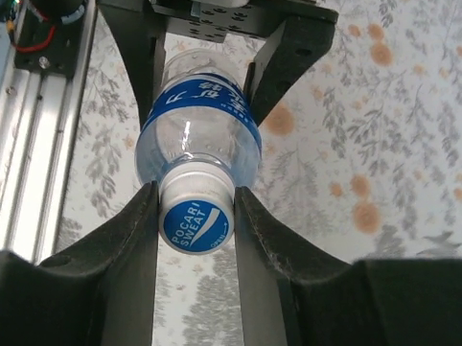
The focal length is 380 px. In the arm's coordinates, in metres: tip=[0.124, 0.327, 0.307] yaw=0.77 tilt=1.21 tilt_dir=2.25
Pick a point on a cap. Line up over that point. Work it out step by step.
Cap: pixel (197, 190)
Going straight down, the gripper lands at: (198, 193)
Error right in the image ≈ -0.003 m
Error up in the image ≈ -0.001 m
Image right, in the arm's axes = (cos(yaw), sin(yaw)) = (cos(0.77), sin(0.77)) = (0.718, 0.696)
Image up, in the arm's axes = (-sin(yaw), cos(yaw)) = (-0.696, 0.718)
Move = error right × image right + error up × image up = -0.003 × (0.718, 0.696) + (-0.001) × (-0.696, 0.718) = (-0.001, -0.003) m
Goal = tip + move = (0.124, 0.327) + (-0.001, -0.003) = (0.123, 0.324) m
Length of the move = √((-0.001)² + (-0.003)²) = 0.003 m
Lined up before moving (within 0.02 m)? 0.003 < 0.02, so yes
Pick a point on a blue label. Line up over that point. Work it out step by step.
Blue label: pixel (196, 225)
Going straight down, the gripper lands at: (198, 193)
Error right in the image ≈ -0.002 m
Error up in the image ≈ -0.013 m
Image right, in the arm's axes = (cos(yaw), sin(yaw)) = (cos(0.77), sin(0.77)) = (0.718, 0.696)
Image up, in the arm's axes = (-sin(yaw), cos(yaw)) = (-0.696, 0.718)
Move = error right × image right + error up × image up = -0.002 × (0.718, 0.696) + (-0.013) × (-0.696, 0.718) = (0.008, -0.011) m
Goal = tip + move = (0.124, 0.327) + (0.008, -0.011) = (0.132, 0.316) m
Length of the move = √(0.008² + (-0.011)²) = 0.014 m
Lined up before moving (within 0.02 m)? 0.014 < 0.02, so yes
